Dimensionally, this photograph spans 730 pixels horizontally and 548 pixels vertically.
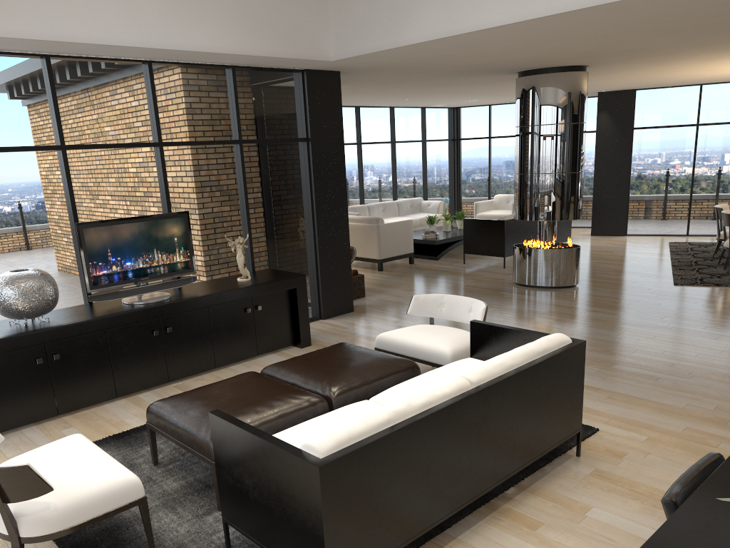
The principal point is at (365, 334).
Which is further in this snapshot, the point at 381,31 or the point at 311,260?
the point at 311,260

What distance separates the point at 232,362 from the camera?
5.89 metres

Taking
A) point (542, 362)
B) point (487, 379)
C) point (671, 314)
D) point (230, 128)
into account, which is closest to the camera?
point (487, 379)

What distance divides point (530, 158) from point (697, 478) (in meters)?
6.90

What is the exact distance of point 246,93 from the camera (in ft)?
20.7

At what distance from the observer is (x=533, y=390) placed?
3.36m

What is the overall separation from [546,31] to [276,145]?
9.51 feet

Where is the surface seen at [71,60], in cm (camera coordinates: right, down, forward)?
(-240, -224, 516)

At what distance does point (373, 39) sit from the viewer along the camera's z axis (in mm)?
5714

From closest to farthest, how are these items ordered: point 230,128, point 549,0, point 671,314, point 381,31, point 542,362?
point 542,362, point 549,0, point 381,31, point 230,128, point 671,314

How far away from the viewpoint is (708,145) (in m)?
11.6

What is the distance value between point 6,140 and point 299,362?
2.96 m

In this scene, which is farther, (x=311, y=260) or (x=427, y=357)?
(x=311, y=260)

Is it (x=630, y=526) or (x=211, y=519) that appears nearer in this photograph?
(x=630, y=526)

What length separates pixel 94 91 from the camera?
532 cm

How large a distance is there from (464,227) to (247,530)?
8099mm

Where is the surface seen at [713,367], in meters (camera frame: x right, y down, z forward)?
(2.90, 0.28, 5.24)

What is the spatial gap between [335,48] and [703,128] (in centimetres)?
855

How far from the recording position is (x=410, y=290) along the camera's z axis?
8.68 m

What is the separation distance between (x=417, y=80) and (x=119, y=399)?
18.8 feet

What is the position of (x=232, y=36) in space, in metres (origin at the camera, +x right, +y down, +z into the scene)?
(-1.14, -2.56, 5.40)

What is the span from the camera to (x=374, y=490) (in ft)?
8.53

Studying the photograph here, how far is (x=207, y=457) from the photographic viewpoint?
11.2 ft
